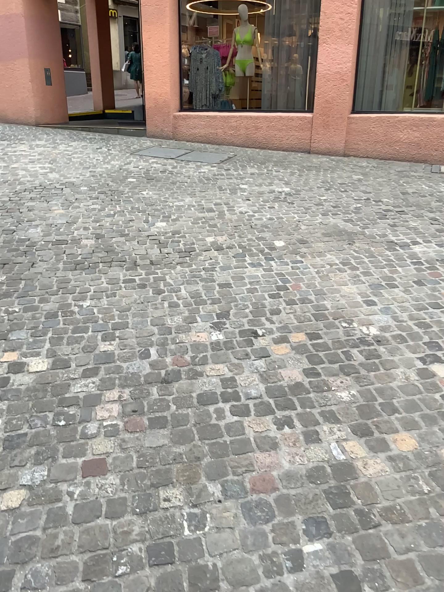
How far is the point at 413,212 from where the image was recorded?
4.69 meters

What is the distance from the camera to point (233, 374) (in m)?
2.42

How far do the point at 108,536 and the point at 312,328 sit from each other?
1598mm

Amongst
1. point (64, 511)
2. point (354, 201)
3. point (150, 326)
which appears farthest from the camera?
point (354, 201)

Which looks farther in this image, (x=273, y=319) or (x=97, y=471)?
(x=273, y=319)

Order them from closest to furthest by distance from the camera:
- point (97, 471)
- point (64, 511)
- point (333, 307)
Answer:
point (64, 511) → point (97, 471) → point (333, 307)

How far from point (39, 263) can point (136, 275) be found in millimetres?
763

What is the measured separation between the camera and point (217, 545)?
1595 mm

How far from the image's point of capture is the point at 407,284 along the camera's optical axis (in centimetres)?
333

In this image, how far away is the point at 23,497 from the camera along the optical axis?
69.3 inches

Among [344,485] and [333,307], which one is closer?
[344,485]

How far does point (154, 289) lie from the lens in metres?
3.25

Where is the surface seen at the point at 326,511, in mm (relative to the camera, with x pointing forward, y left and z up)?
(1711, -365, -770)

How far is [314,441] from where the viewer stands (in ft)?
6.61

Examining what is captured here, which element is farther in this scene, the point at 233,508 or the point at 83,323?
the point at 83,323

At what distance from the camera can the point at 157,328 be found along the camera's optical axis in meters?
2.80

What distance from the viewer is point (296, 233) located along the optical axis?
4.19 meters

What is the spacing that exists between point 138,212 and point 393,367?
2.94 m

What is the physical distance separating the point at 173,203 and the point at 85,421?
311 centimetres

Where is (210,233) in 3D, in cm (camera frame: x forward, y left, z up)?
(419, 9, 48)

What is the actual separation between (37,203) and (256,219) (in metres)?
2.14

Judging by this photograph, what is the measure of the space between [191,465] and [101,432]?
0.43 metres

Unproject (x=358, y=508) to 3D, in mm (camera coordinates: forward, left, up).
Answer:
(1719, -480, -766)
